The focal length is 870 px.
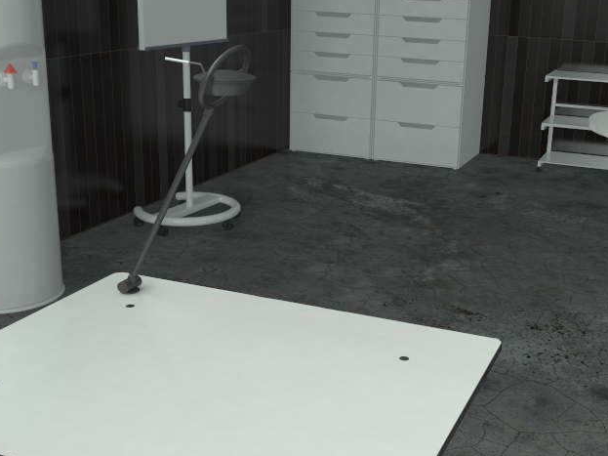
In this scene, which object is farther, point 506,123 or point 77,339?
point 506,123

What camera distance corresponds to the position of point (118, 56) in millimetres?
4474

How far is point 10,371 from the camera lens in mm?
1561

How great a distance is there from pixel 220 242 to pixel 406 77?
2170mm

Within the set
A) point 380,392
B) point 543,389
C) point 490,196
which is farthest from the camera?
point 490,196

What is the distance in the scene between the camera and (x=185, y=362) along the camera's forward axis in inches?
62.6

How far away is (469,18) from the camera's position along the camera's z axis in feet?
18.2

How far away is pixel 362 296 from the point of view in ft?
12.0

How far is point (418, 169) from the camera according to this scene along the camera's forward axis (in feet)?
19.2

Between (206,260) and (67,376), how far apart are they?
253 centimetres

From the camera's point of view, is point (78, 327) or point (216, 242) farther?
point (216, 242)

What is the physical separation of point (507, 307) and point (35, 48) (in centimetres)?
210

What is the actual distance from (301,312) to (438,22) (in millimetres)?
4218

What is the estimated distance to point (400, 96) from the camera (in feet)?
19.3

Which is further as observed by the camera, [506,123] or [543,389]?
[506,123]

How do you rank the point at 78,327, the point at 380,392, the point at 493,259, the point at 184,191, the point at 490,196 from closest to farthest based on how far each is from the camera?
the point at 380,392 → the point at 78,327 → the point at 493,259 → the point at 184,191 → the point at 490,196

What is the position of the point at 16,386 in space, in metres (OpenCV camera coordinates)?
(-0.48, 0.26, 1.51)

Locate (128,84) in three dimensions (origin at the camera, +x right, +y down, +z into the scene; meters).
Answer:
(-0.92, -0.75, 4.58)

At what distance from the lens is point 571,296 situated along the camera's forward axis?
3.65m

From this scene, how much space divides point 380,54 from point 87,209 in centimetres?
240

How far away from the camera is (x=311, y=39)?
6.05 m

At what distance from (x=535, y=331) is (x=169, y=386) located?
6.98 feet

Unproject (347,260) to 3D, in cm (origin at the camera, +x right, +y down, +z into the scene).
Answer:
(21, 15, 408)
